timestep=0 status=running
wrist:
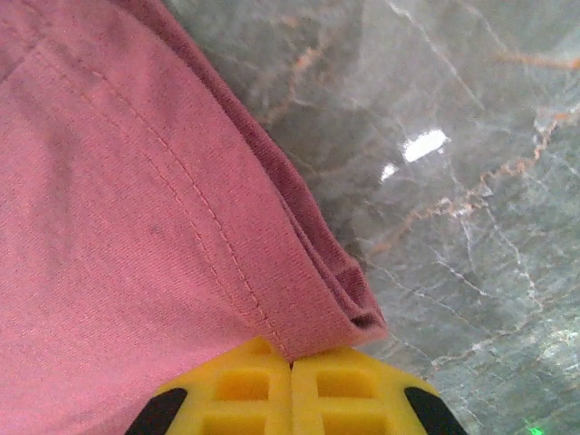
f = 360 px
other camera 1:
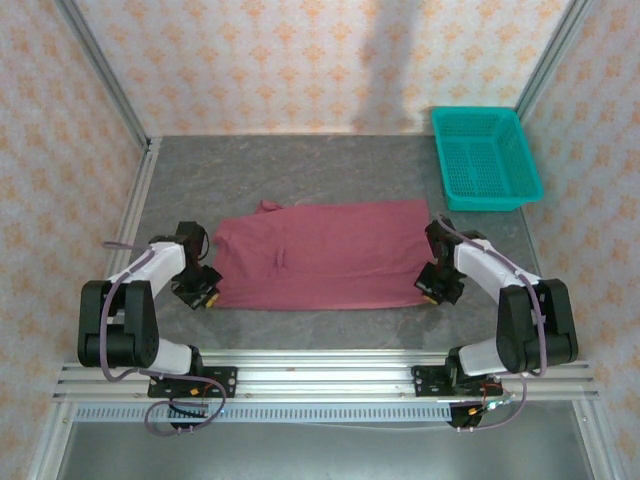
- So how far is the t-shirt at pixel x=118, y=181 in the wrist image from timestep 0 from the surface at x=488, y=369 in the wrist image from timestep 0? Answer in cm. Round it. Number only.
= 13
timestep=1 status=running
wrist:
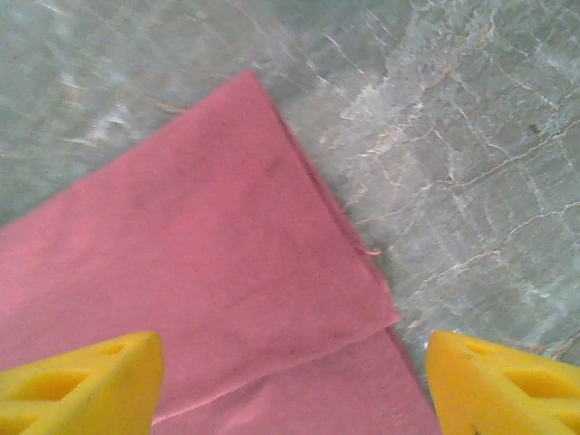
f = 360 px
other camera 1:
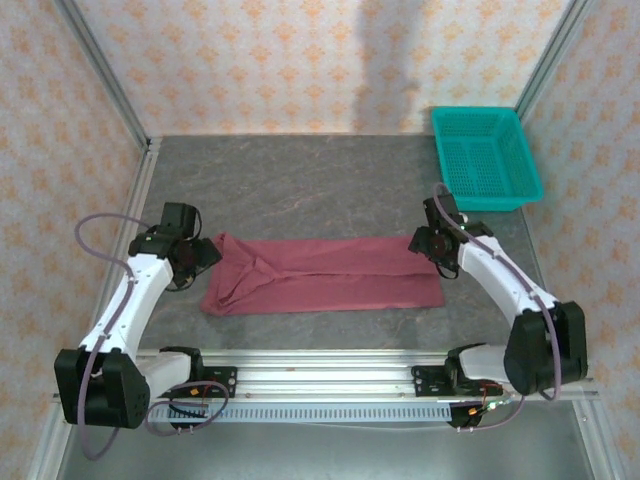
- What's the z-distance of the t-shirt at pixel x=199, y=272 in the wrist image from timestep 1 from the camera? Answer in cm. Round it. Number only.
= 18
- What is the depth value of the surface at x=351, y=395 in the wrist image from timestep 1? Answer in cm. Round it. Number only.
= 17
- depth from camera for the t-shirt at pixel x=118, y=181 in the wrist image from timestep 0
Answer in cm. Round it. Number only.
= 8
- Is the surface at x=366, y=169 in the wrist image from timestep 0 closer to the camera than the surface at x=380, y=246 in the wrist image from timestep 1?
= Yes.
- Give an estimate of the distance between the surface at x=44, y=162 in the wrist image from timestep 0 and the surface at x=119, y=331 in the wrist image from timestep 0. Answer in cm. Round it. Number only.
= 5
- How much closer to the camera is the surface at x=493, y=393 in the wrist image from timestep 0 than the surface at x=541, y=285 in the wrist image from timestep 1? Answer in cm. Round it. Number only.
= 4
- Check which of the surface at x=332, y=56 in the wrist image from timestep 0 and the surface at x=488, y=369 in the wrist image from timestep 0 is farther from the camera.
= surface at x=488, y=369 in the wrist image from timestep 0
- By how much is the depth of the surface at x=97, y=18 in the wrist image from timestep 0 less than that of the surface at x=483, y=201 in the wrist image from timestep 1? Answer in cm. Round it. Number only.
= 10
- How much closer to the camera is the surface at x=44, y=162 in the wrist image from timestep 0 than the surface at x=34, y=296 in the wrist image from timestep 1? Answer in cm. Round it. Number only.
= 10
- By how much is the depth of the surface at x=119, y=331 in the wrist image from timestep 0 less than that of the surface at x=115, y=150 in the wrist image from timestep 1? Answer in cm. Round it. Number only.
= 7
